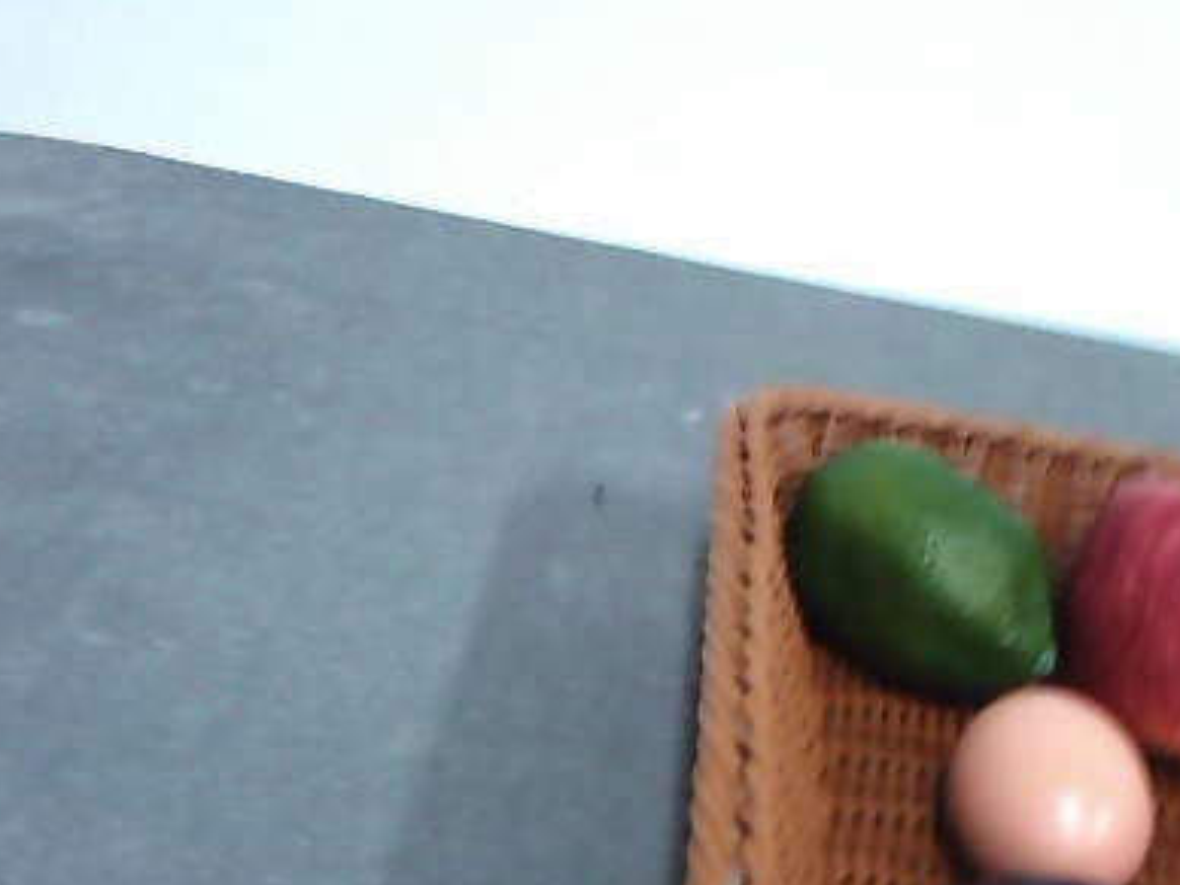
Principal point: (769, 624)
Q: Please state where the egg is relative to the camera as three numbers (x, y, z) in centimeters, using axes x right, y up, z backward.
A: (6.0, -3.6, -29.3)
